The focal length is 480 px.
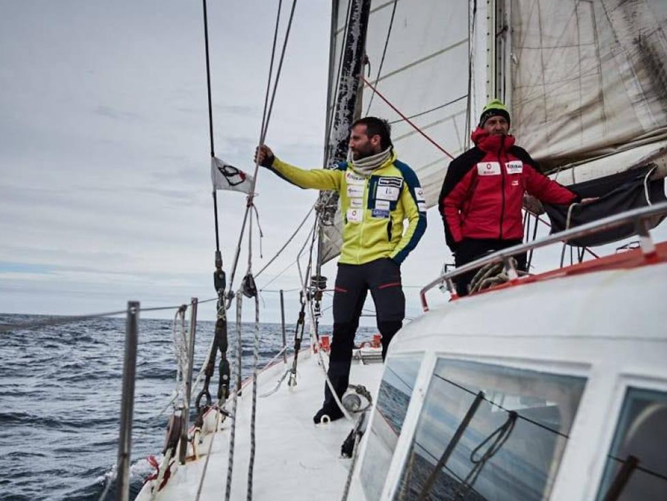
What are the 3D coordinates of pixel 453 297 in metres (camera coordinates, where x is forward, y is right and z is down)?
(1.83, 0.45, 0.18)

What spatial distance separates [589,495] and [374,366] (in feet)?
17.5

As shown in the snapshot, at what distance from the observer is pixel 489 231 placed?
2917 mm

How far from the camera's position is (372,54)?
662 centimetres

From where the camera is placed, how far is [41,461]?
6.03 m

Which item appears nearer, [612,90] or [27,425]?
[612,90]

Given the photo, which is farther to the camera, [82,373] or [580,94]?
[82,373]

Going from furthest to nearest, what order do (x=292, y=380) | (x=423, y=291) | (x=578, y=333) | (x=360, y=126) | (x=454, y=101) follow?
(x=454, y=101), (x=292, y=380), (x=360, y=126), (x=423, y=291), (x=578, y=333)

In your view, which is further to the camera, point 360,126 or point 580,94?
point 580,94

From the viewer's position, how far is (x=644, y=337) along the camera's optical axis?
71 cm

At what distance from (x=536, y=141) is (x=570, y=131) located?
0.93 feet

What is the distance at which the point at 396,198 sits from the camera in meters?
3.06

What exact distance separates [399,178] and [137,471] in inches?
163

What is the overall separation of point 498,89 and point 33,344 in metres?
26.9

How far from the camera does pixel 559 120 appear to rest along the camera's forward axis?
4003 mm

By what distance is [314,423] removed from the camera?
3549mm

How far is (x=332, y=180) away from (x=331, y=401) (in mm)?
1603

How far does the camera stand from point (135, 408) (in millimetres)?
9170

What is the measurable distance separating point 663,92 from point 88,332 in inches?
1473

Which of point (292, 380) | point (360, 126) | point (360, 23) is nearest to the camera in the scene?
point (360, 126)

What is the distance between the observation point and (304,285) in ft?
13.3

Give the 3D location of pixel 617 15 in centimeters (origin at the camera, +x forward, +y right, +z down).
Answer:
(357, 205, -170)

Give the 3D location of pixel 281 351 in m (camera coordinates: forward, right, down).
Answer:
(5.48, -0.59, 1.15)
